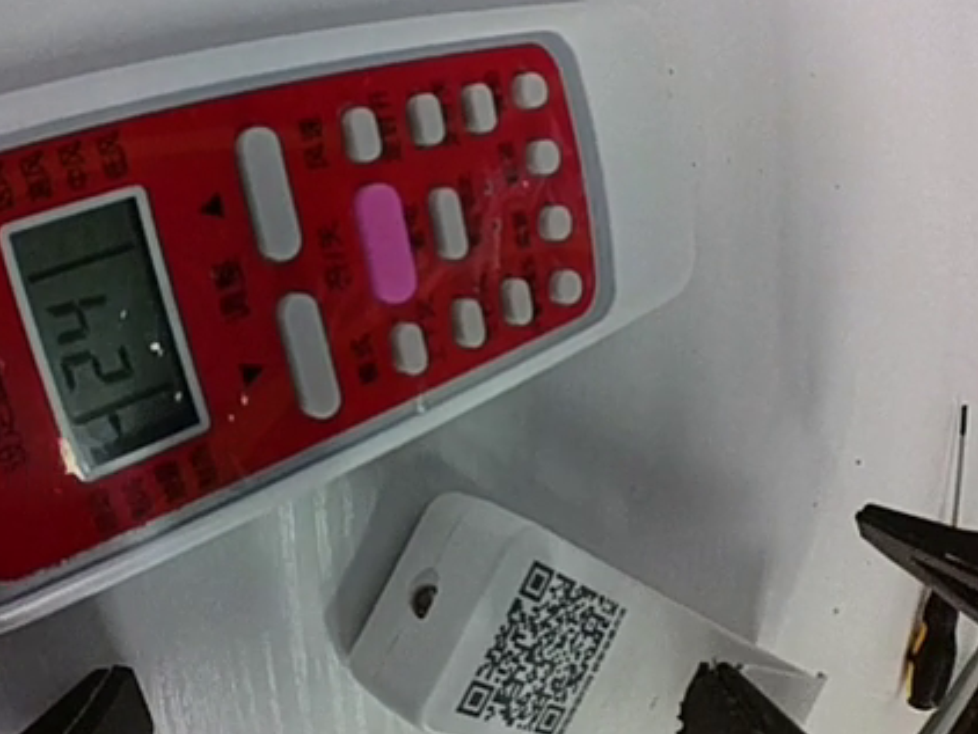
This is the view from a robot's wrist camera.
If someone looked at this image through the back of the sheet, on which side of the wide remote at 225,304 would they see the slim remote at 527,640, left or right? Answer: left
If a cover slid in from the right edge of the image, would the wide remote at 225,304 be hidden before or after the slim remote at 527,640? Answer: after
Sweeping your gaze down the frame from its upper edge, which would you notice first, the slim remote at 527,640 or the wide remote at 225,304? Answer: the wide remote
